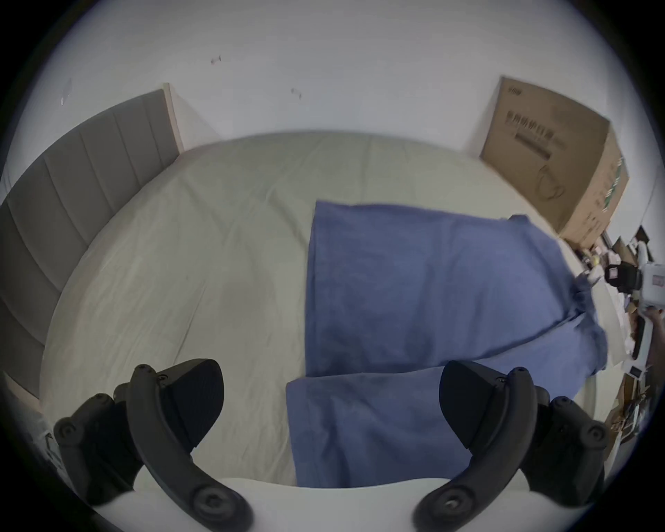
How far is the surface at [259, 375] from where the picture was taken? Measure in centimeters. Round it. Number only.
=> 15
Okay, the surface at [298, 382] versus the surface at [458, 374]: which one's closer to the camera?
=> surface at [458, 374]
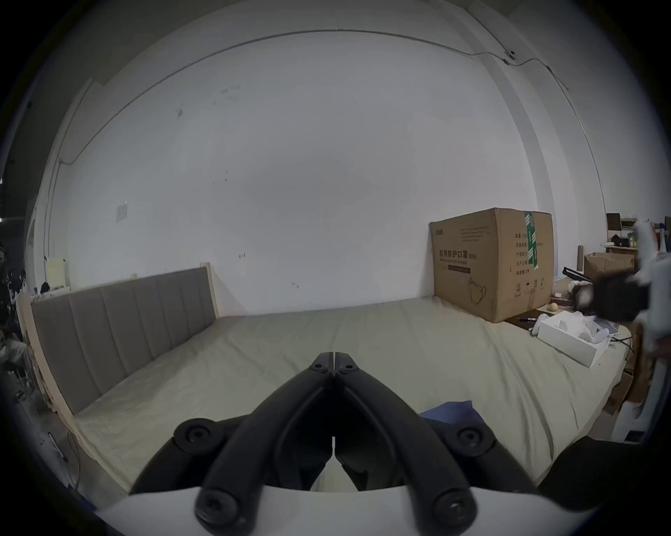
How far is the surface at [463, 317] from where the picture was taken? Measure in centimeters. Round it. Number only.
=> 80
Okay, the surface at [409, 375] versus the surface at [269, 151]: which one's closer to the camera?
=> surface at [409, 375]
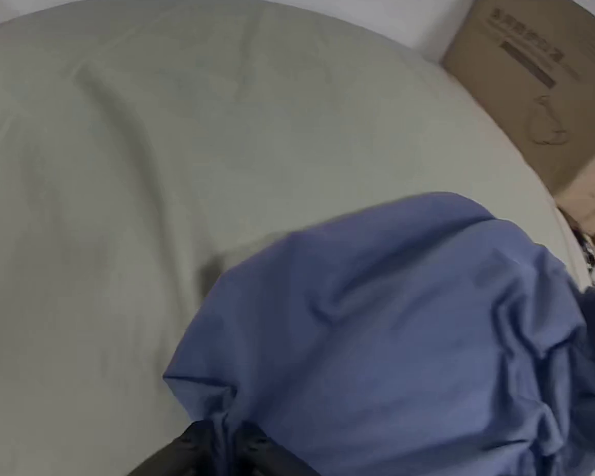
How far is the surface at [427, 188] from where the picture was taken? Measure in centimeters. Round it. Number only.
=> 25
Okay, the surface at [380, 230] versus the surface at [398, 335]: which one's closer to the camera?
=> surface at [398, 335]
